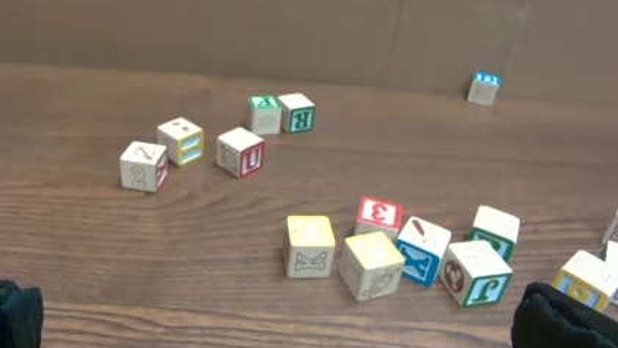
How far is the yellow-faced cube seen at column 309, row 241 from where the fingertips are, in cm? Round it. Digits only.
23
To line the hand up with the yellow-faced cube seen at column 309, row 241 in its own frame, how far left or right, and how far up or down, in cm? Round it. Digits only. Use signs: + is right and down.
(3, 13)
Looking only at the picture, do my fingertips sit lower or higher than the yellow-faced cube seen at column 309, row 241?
lower
